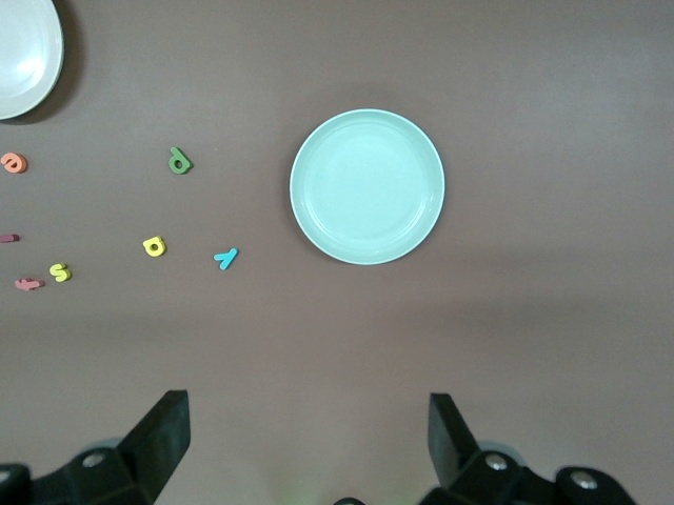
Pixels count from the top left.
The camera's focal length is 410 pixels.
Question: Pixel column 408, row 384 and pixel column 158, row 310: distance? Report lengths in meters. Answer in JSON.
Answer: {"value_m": 0.382}

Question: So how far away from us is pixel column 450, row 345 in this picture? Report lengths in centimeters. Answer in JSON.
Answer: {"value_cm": 59.7}

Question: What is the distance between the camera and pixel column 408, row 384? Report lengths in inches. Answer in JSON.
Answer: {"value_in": 24.1}

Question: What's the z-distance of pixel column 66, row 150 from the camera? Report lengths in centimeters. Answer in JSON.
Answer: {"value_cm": 53.6}

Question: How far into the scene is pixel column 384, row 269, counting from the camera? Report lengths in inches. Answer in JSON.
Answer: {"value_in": 22.5}

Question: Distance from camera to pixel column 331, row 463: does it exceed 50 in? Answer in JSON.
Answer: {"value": false}

